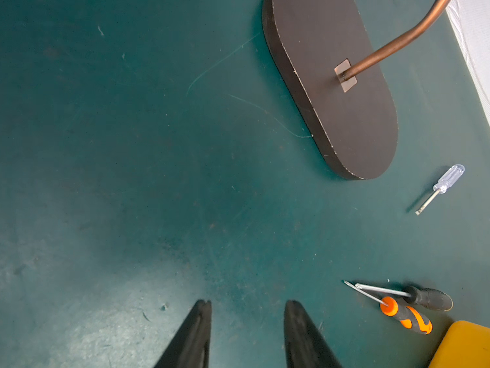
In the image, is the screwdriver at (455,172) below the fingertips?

no

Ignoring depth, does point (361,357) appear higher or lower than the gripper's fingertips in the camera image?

lower

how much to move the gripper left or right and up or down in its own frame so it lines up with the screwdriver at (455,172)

right: 32.3 cm, down: 4.2 cm

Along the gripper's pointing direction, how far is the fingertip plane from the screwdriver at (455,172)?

25.5 cm

